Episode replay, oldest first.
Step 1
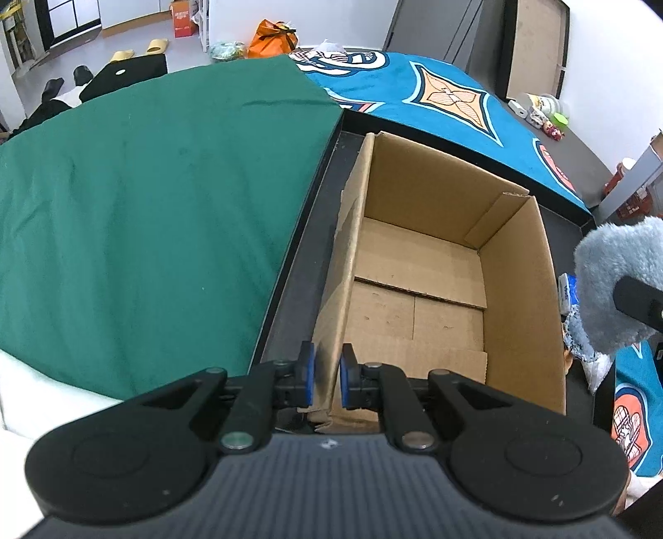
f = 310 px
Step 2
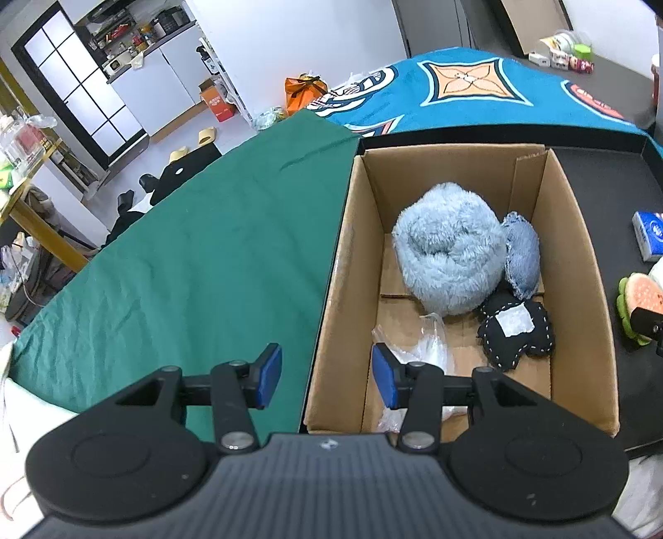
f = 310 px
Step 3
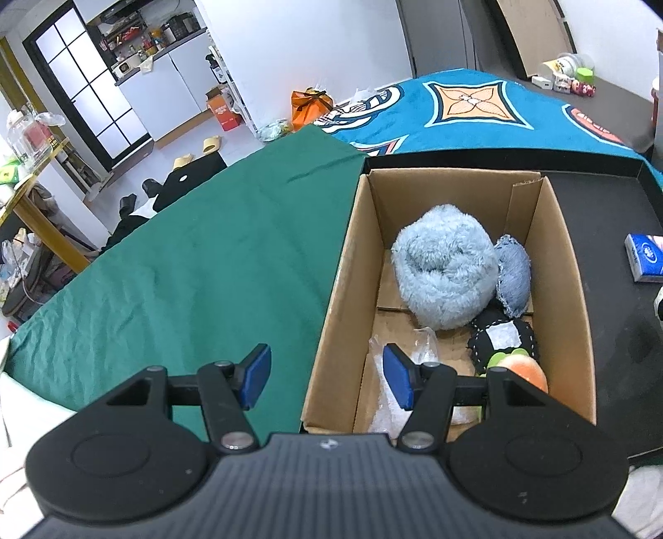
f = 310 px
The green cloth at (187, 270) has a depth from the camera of 41.1 cm.
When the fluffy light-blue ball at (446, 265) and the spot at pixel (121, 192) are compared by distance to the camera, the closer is the fluffy light-blue ball at (446, 265).
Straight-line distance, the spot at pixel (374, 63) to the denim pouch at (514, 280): 157.4 cm.
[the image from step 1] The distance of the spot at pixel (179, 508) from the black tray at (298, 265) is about 22.2 cm.
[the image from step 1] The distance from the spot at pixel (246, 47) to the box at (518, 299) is 136.6 cm.
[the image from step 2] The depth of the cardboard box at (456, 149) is 19.4 cm.
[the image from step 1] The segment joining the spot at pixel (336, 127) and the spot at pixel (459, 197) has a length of 16.0 cm.
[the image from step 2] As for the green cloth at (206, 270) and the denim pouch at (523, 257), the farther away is the green cloth.
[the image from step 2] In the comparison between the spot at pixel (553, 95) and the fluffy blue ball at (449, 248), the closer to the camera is the fluffy blue ball at (449, 248).
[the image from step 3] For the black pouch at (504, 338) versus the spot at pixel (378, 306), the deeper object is the spot at pixel (378, 306).
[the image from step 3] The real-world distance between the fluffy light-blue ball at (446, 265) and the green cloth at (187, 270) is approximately 35.4 cm.
